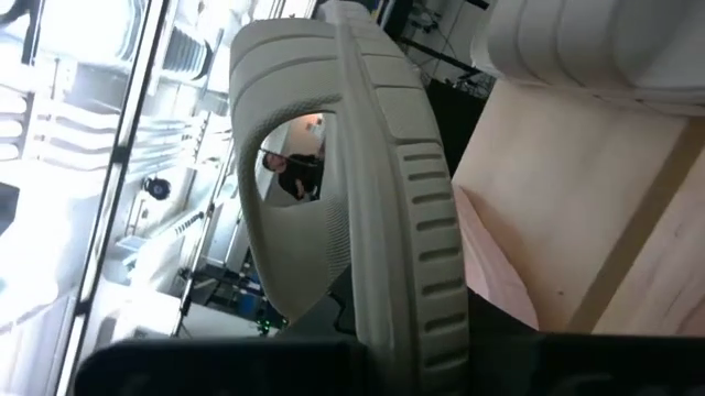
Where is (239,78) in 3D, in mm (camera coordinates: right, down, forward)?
(-34, -36, 103)

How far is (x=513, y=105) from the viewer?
0.893 ft

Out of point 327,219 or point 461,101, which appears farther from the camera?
point 461,101

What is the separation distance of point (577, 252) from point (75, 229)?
3.107 m

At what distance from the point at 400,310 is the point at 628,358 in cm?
3.7

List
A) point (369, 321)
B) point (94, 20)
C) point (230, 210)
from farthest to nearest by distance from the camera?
point (230, 210)
point (94, 20)
point (369, 321)

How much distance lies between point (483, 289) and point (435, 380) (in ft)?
0.410

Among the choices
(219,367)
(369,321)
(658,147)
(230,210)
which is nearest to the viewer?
(219,367)

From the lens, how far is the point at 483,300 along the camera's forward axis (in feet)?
0.235

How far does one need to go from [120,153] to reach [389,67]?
271.4 cm

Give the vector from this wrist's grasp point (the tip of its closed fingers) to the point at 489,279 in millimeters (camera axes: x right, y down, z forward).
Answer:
(58, 21, 72)

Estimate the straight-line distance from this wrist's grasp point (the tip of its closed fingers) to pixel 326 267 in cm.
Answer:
6.1

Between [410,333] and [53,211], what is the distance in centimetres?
296.2

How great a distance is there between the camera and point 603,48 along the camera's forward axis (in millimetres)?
129

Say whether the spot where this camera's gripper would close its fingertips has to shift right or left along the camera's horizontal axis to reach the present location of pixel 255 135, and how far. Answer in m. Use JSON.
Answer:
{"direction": "left", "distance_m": 0.035}

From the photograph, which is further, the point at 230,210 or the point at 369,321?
the point at 230,210

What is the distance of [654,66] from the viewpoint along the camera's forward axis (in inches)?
4.86

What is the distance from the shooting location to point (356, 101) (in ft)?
0.270

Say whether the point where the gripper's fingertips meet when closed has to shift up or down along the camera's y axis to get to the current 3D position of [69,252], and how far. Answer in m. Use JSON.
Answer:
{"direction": "down", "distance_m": 0.345}

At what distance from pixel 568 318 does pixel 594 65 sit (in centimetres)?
10.7

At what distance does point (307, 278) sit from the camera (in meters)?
0.161

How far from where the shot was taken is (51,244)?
2.333 m

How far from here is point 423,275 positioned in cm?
6.8

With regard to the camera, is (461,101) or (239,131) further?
(461,101)

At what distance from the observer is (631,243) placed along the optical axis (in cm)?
14.7

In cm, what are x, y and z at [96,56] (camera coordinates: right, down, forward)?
(-162.6, -90.7, 221.4)

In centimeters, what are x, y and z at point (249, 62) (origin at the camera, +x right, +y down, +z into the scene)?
(-3.1, -4.1, 10.5)
